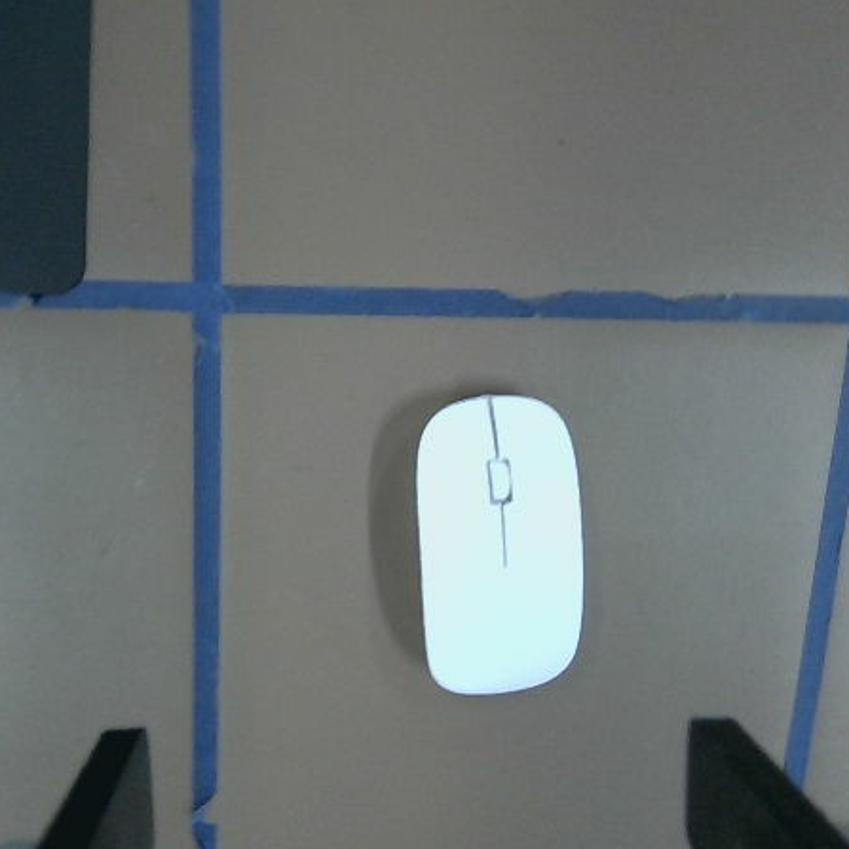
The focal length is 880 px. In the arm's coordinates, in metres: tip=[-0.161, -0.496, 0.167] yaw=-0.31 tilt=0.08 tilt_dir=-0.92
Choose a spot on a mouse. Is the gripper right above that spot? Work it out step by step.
Mouse: at (498, 479)
Going straight down, the gripper lands at: (350, 509)
Gap right in the image ≈ 0.050 m
Gap up in the image ≈ 0.015 m
Image right, in the arm's axes = (cos(yaw), sin(yaw)) = (cos(-0.31), sin(-0.31)) = (0.952, -0.305)
Image up, in the arm's axes = (-sin(yaw), cos(yaw)) = (0.305, 0.952)
Move = gap right × image right + gap up × image up = 0.050 × (0.952, -0.305) + 0.015 × (0.305, 0.952) = (0.052, -0.001) m
New position = tip + move = (-0.161, -0.496) + (0.052, -0.001) = (-0.109, -0.497) m
Distance to move = √(0.052² + (-0.001)²) = 0.052 m
Lined up (within 0.02 m)? 0.052 ≥ 0.02, so no
